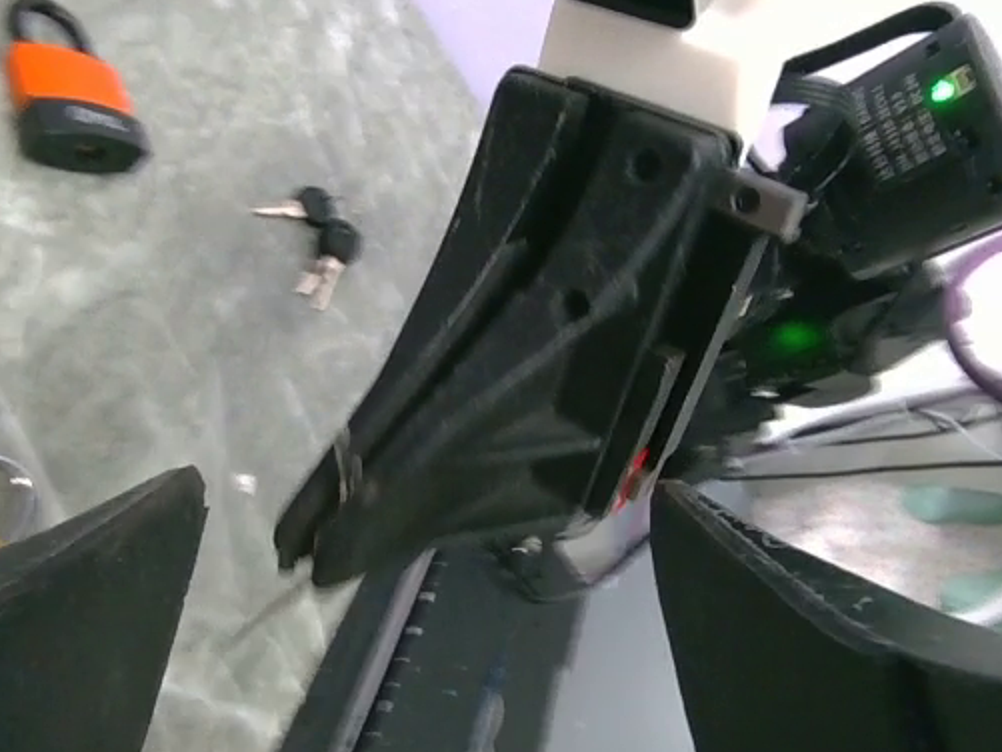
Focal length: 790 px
**If a person has spotted the padlock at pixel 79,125, is looking leftward in the picture the right advice for finding the small metal key at pixel 341,237? Format: JSON**
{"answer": "no"}

**If the padlock had been mistakenly moved to exactly where the small metal key at pixel 341,237 is, which way would it need to go back in the image, right or left? Format: JSON**
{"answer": "left"}

